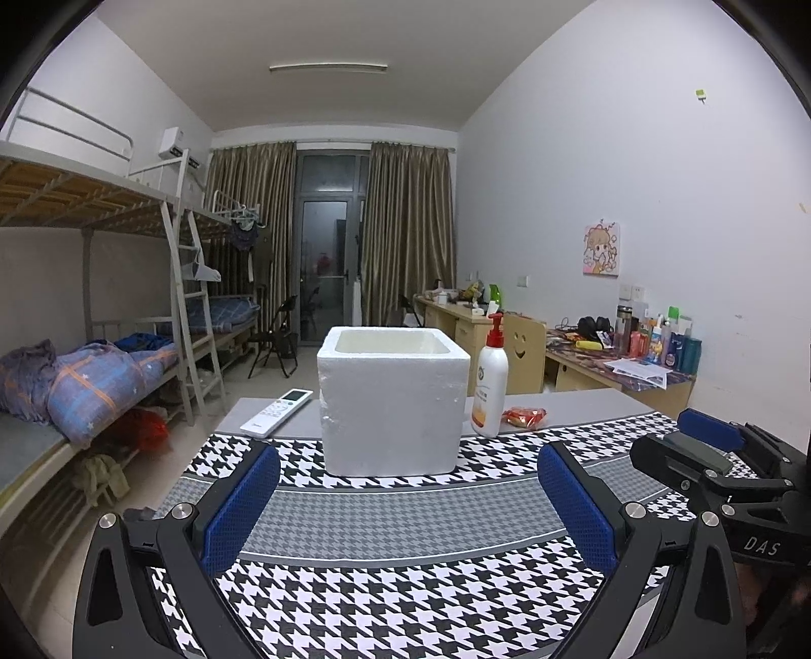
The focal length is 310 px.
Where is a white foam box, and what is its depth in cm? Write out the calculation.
Position in the image: (393, 385)
Endpoints: (320, 401), (464, 403)
Apparent size = √((464 - 320)² + (403 - 401)²) = 144 px
True size ≈ 16.6 cm
Depth = focal length · true size / apparent size = 310 · 16.6 / 144 = 35.7 cm
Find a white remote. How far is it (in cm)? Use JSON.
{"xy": [280, 410], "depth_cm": 49.5}
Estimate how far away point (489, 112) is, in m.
2.55
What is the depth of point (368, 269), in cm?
373.9
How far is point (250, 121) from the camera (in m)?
2.87
